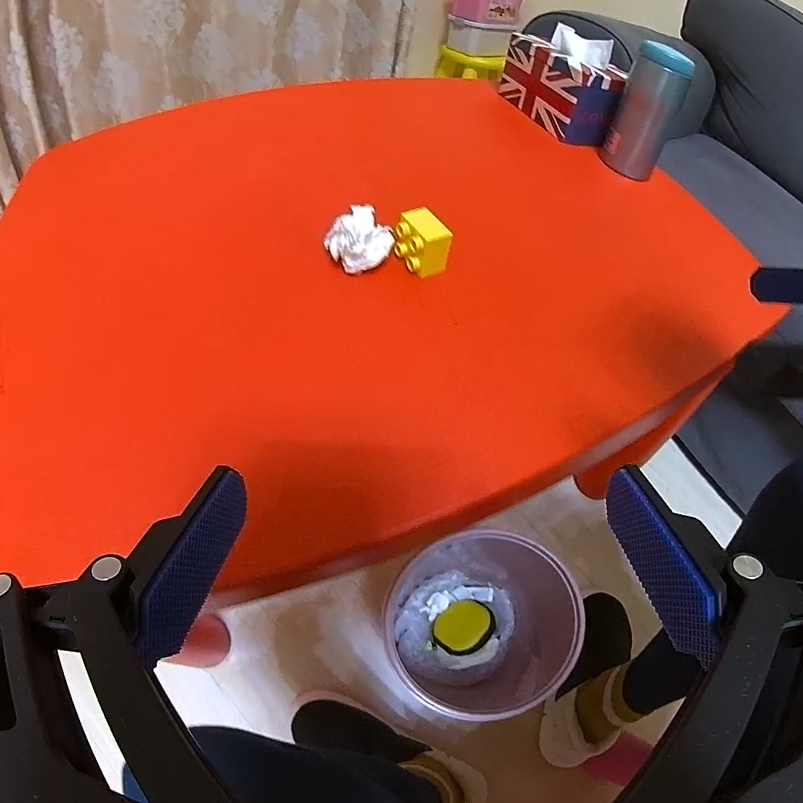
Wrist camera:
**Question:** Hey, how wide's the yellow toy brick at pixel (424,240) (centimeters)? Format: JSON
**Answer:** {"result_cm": 4}

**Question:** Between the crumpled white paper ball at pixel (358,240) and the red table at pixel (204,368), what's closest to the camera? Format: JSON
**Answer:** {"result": "red table"}

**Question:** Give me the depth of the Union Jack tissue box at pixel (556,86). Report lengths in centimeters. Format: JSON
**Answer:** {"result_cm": 44}

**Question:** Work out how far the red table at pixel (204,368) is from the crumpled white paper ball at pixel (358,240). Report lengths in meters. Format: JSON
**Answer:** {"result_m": 0.12}

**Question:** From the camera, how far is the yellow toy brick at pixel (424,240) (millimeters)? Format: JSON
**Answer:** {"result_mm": 267}

